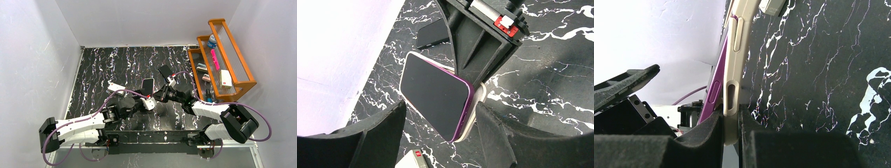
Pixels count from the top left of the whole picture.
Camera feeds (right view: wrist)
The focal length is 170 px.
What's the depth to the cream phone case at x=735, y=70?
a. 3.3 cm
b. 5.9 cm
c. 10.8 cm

c.

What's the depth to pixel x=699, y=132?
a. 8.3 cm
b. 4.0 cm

a.

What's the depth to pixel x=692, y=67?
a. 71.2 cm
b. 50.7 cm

a.

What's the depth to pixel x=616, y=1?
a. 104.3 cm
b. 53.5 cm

b.

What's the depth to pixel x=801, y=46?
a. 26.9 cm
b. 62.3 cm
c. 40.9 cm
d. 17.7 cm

a.

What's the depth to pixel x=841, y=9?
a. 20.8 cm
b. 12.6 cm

a.

